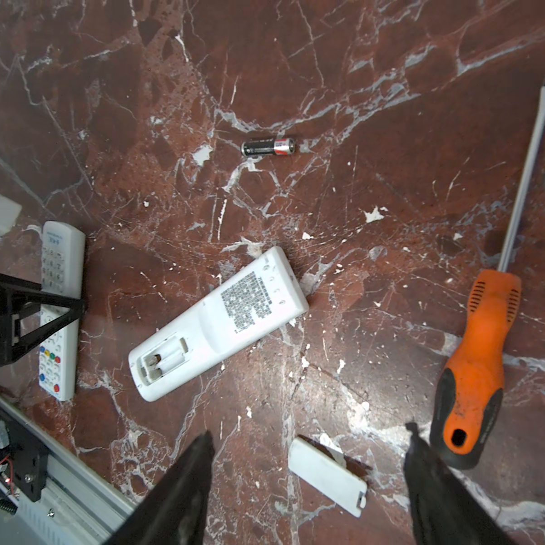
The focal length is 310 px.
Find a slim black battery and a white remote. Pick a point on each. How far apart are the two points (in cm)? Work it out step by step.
Slim black battery: at (268, 146), depth ≈ 22.3 cm
White remote: at (219, 320), depth ≈ 23.7 cm
Gap across the image ≈ 12.6 cm
Depth gap = 23.7 - 22.3 = 1.4 cm
Straight-line distance = √(gap across the image² + depth gap²) = √(12.6² + 1.4²) = 12.7 cm
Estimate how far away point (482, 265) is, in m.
0.178
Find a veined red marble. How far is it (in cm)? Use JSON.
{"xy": [398, 94], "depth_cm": 19.3}
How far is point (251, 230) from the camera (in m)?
0.244
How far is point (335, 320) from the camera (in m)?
0.217
